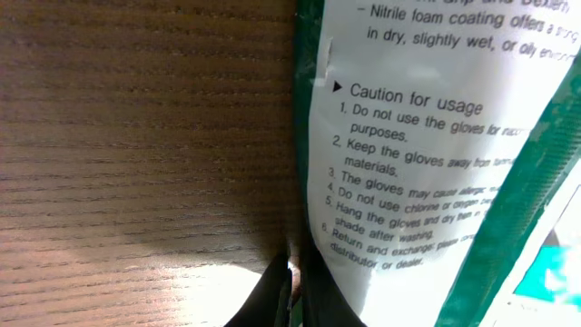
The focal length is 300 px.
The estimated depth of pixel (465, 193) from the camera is 6.8 cm.
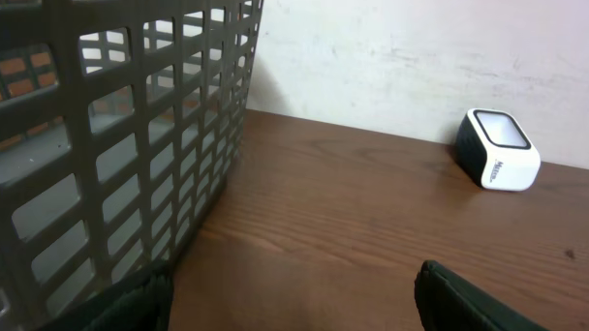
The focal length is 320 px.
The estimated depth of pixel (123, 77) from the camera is 12.3 cm.
